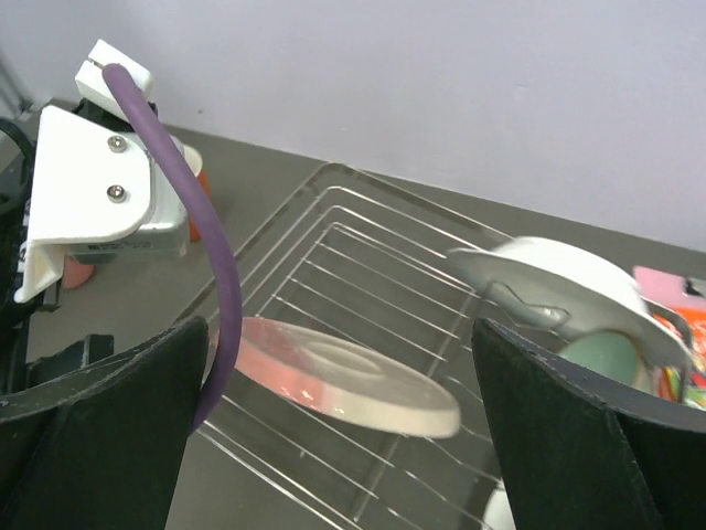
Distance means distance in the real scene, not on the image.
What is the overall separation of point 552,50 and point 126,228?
470 millimetres

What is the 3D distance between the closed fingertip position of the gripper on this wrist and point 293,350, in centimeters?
19.0

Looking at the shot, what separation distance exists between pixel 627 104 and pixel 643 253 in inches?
8.60

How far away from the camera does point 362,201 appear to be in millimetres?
605

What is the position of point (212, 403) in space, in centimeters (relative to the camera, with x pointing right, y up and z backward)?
(-4.5, -4.3, -13.7)

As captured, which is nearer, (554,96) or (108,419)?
(108,419)

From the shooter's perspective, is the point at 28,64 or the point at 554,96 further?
the point at 28,64

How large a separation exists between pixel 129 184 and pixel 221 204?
47.1cm

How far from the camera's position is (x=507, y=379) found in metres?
0.117

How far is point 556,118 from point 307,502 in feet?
1.617

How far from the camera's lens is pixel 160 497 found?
0.109m

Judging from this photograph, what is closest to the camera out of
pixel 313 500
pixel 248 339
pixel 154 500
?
pixel 154 500

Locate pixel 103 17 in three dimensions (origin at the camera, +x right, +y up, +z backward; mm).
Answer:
(-331, 333, -566)

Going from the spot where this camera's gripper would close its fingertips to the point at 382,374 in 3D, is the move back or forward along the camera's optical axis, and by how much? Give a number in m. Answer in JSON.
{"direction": "forward", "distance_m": 0.205}

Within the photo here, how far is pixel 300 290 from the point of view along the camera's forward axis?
0.519 meters

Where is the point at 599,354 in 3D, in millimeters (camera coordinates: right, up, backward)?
(218, -76, -380)

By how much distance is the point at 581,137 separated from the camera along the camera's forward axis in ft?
1.680

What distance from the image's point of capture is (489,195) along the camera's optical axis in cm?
62.1

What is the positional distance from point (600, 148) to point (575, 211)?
0.351 feet

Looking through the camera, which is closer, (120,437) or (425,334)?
(120,437)

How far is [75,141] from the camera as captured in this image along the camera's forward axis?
0.445 ft

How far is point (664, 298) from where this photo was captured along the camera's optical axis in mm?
536

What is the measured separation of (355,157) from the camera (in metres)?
0.636

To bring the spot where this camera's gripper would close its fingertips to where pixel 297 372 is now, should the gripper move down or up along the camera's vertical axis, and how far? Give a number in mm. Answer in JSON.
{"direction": "down", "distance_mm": 44}

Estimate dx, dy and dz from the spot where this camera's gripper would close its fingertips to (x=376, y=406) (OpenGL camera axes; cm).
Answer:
(1.8, -6.4, -11.5)

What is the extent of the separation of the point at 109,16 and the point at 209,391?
2.063ft

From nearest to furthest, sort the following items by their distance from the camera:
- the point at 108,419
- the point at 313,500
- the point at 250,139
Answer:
the point at 108,419
the point at 313,500
the point at 250,139
